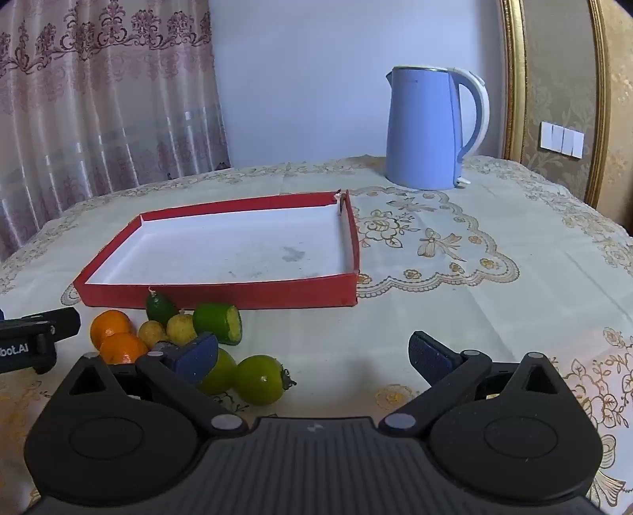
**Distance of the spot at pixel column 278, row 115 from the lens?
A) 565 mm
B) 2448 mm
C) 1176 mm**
C) 1176 mm

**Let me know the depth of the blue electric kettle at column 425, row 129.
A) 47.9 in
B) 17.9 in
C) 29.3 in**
B) 17.9 in

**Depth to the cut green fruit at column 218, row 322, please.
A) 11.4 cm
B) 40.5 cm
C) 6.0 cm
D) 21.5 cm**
D) 21.5 cm

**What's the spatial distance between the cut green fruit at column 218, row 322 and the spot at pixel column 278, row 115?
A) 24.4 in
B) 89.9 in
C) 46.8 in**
C) 46.8 in

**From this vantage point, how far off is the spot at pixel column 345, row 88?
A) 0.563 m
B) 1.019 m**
B) 1.019 m

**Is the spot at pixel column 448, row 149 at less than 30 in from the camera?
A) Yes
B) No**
A) Yes

